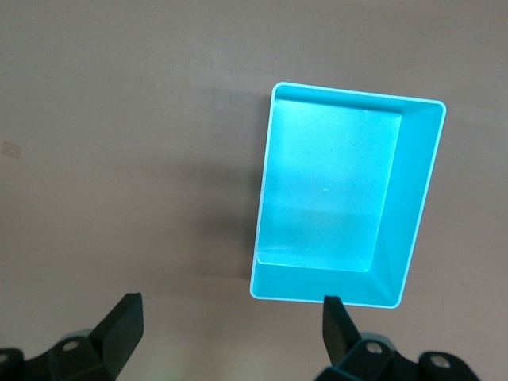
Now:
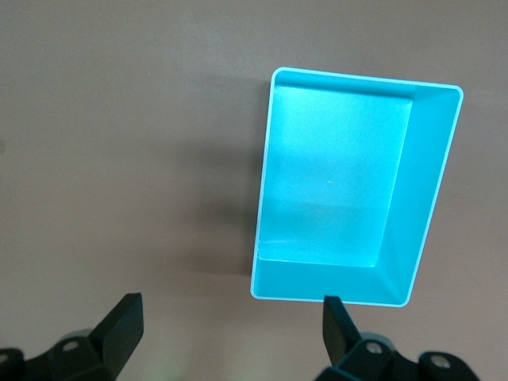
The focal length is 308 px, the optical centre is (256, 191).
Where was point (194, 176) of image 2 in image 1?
[198, 183]
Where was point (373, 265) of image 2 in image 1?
[367, 270]
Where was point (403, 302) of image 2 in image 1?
[395, 303]
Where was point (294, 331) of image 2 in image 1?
[291, 334]
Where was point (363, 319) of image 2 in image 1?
[358, 320]
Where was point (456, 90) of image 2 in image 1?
[440, 105]
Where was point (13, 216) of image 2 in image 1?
[22, 219]
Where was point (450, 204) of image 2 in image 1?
[438, 212]
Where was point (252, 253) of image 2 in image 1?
[251, 257]
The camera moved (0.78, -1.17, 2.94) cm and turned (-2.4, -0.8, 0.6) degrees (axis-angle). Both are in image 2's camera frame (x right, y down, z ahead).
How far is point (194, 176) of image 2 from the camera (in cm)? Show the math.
Match in image 1: (198, 183)
Lens distortion: small
With the camera's turn undone = (198, 183) rotated by (2.4, 0.8, -0.6) degrees = (202, 171)
Disparity in x = 202 - 194 = 8 px, too small to triangulate
Estimated depth ~ 50.1 cm
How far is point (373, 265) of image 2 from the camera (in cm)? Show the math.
Match in image 1: (367, 270)
Lens distortion: small
With the camera's turn undone = (367, 270) rotated by (2.4, 0.8, -0.6) degrees = (372, 256)
Disparity in y = 256 - 265 = -9 px, too small to triangulate
Estimated depth ~ 55.2 cm
